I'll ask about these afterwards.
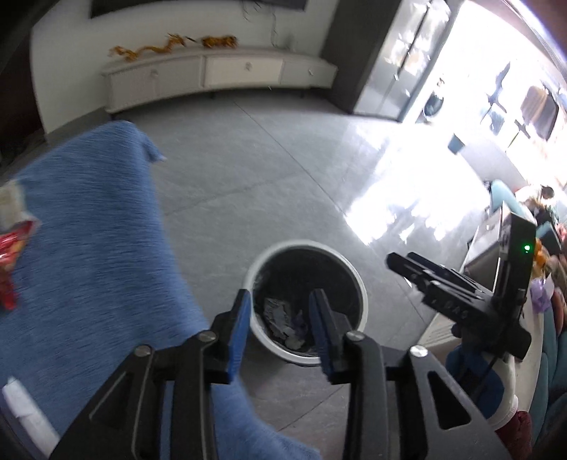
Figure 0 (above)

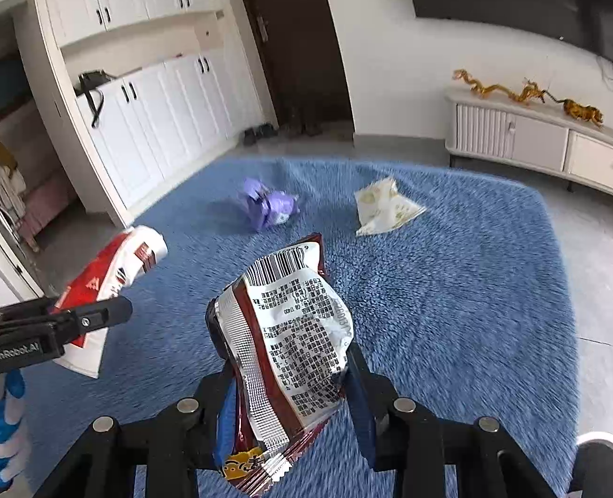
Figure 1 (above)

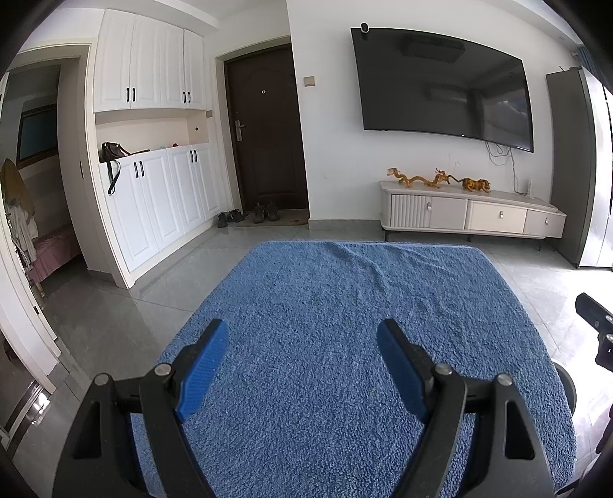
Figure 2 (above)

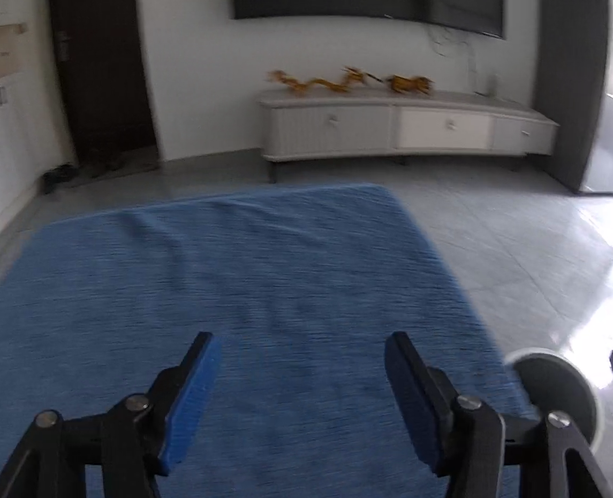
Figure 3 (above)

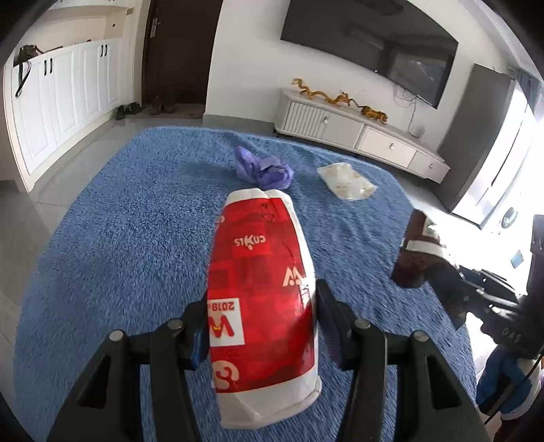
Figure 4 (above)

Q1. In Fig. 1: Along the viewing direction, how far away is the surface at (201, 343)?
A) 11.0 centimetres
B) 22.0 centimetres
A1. B)

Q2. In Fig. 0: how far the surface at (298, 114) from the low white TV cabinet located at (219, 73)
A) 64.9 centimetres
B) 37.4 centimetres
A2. A)

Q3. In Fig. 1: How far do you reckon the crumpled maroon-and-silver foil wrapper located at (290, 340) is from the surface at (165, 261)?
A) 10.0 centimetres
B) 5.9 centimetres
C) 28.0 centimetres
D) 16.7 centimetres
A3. C)

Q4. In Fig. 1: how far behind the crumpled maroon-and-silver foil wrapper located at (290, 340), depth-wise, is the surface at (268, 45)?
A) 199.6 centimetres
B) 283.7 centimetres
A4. A)

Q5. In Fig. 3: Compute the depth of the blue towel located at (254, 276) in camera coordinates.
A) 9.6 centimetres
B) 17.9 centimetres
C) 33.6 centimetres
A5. C)

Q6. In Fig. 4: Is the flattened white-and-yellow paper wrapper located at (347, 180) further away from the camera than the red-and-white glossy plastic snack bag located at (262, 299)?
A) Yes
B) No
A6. A)

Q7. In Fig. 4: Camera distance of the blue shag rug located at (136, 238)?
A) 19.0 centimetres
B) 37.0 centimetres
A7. A)

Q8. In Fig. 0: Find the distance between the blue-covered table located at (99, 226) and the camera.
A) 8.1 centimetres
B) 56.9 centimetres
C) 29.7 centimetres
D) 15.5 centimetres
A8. D)

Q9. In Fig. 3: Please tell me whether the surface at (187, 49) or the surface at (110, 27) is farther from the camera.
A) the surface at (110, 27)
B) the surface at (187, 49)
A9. A)

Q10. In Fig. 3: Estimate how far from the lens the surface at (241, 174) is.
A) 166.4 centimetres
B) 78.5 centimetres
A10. A)

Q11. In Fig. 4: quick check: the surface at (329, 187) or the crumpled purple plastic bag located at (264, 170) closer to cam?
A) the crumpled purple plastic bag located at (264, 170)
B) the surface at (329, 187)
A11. A)

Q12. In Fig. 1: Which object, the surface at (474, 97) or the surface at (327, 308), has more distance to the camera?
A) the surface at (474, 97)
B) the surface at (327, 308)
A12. A)

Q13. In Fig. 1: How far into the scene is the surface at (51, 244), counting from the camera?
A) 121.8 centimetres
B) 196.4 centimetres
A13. B)

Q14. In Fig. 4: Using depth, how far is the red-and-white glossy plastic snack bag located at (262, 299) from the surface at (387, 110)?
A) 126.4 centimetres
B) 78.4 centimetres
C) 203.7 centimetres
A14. C)

